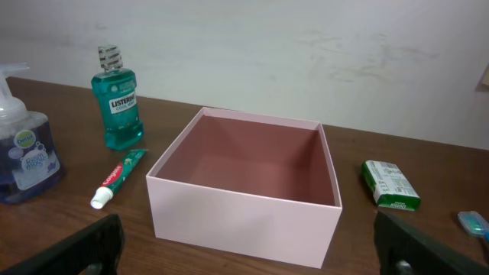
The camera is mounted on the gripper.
the container span across: 8 inches
deeper object, the teal bottle vs the container: The teal bottle
